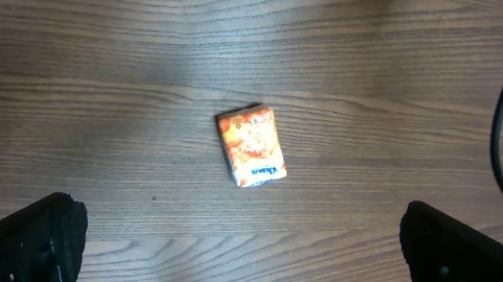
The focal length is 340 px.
How far past the fingertips, in the pointing direction, is the snack bag at <247, 125>? (in metres) Answer: 0.208 m
How far must the arm move sideways so the gripper is aligned with the snack bag at <247, 125>? (in metres) Answer: right 0.006 m
